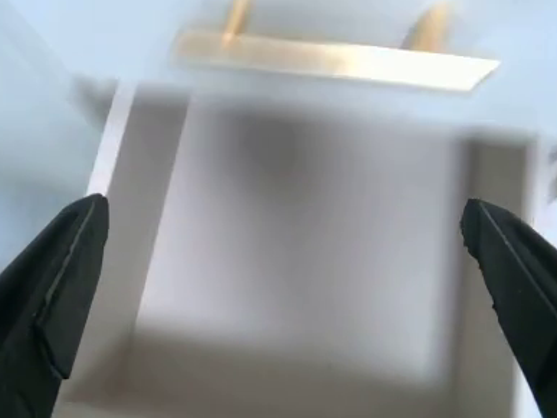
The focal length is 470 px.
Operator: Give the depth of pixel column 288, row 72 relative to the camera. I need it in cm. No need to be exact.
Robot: About 25 cm
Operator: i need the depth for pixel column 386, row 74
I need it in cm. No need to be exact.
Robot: About 23 cm
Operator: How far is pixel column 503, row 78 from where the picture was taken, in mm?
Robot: About 238 mm
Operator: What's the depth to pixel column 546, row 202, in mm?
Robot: About 315 mm
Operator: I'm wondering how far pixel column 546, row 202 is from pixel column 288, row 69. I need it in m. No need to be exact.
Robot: About 0.20 m
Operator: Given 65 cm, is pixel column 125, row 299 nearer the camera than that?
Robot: Yes
